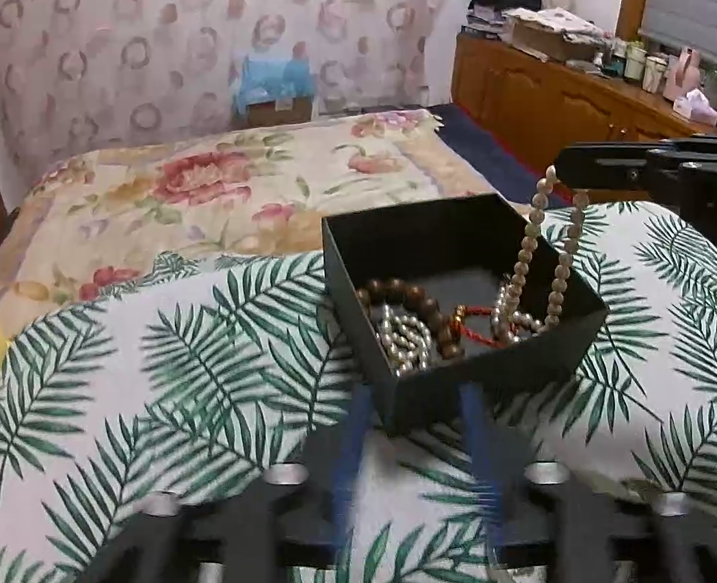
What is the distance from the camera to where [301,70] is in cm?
179.1

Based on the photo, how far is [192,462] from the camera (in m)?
0.195

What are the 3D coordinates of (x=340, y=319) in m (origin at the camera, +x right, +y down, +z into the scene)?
(-0.011, 0.018, 0.262)

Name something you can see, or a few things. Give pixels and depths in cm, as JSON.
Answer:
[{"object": "black box", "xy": [575, 334], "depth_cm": 19.8}]

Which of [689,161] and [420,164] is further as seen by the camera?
[420,164]

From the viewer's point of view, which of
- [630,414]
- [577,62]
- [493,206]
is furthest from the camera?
[577,62]

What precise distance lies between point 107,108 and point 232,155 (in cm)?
104.6

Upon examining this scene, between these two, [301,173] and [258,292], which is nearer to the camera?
[258,292]

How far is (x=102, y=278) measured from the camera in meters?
0.719

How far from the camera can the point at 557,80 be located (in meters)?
1.418

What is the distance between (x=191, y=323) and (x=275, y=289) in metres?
0.064

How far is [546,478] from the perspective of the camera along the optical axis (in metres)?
0.075

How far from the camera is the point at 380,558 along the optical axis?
6.36 inches

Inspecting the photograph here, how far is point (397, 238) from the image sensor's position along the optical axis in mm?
278

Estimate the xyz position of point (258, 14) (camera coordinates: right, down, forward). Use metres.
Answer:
(-0.507, -1.260, 1.599)

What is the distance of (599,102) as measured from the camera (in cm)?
125.9

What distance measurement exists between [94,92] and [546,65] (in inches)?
78.80

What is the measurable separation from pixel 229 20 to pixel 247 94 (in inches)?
14.72
